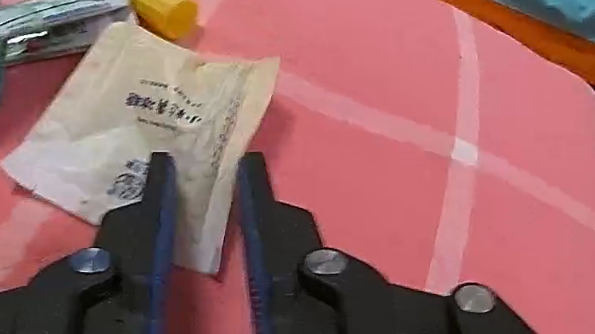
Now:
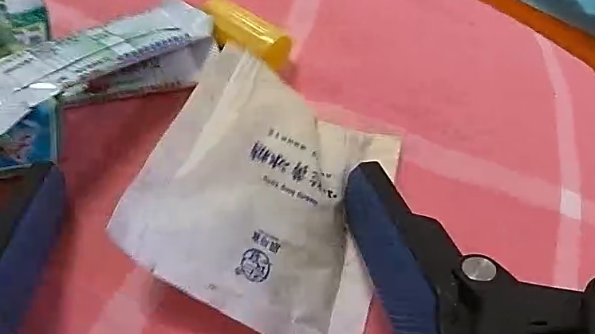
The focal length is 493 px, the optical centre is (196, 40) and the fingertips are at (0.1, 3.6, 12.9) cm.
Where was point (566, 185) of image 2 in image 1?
[461, 136]
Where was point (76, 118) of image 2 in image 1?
[16, 73]
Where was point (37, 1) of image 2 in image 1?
out of view
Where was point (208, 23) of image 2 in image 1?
out of view
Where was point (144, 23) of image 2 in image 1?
out of view
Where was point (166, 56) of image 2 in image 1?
[90, 21]
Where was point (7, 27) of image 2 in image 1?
out of view
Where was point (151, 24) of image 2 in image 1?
out of view
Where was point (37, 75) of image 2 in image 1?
out of view
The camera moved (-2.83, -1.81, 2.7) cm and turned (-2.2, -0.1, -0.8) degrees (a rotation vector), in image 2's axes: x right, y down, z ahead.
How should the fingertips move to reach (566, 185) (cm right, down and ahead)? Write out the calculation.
In image 1: (461, 136)
Lens distortion: too large to triangulate
Depth by eye ~ 11.7 cm
Right of the camera ~ 11.6 cm
Down from the camera ~ 4.5 cm
Offset = (right, down, depth) - fingertips = (11.6, 4.5, 11.7) - (0.1, 3.6, 12.9) = (11.5, 0.9, -1.2) cm
Between the fingers? no
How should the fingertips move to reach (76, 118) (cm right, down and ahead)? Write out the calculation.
In image 1: (16, 73)
Lens distortion: small
Corrected for the turn = (16, 73) rotated by (2.2, 0.1, 0.8) degrees = (17, 52)
Parallax in y = 52 - 118 = -66 px
Pixels from centre = 52 - 40 = 12 px
Depth = (focal length * move down - pixels from centre * move ahead) / parallax = (493 * (-1.81) - 12 * 2.7) / (-66) = (-892.33 - 32.4) / (-66) = -924.73 / (-66) = 14.0 cm
Right of the camera = (x - centre x) * depth / focal length = (76 - 196) * 14.0 / 493 = -3.4 cm
Down from the camera = (y - centre y) * depth / focal length = (118 - 40) * 14.0 / 493 = 2.2 cm
Offset = (right, down, depth) - fingertips = (-3.4, 2.2, 14.0) - (0.1, 3.6, 12.9) = (-3.5, -1.4, 1.1) cm
Between the fingers? maybe
